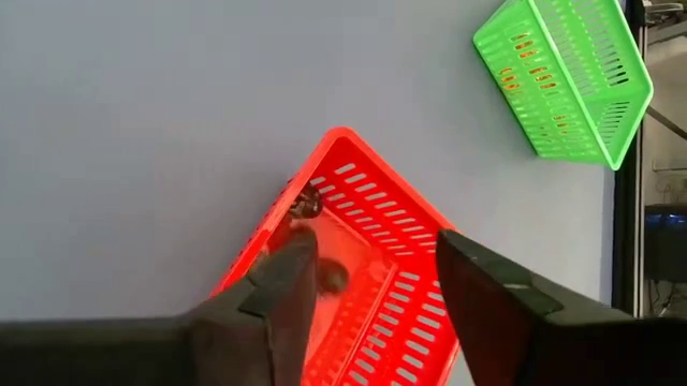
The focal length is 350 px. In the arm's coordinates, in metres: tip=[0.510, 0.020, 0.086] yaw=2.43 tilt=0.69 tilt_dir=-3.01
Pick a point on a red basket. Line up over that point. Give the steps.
Red basket: pixel (382, 342)
Spot straight below the gripper: (279, 247)
Error right in the picture: about 0.056 m
Error up in the picture: about -0.053 m
Picture right, in the arm's axes = (cos(yaw), sin(yaw)) = (cos(2.43), sin(2.43)) = (-0.757, 0.653)
Picture up, in the arm's axes = (-sin(yaw), cos(yaw)) = (-0.653, -0.757)
Move = error right * picture right + error up * picture up = 0.056 * (-0.757, 0.653) + (-0.053) * (-0.653, -0.757) = (-0.008, 0.077) m
New position = tip + move = (0.510, 0.020) + (-0.008, 0.077) = (0.502, 0.097) m
Distance to move = sqrt((-0.008)^2 + 0.077^2) = 0.077 m
Already lined up (within 0.02 m)? 0.077 >= 0.02, so no
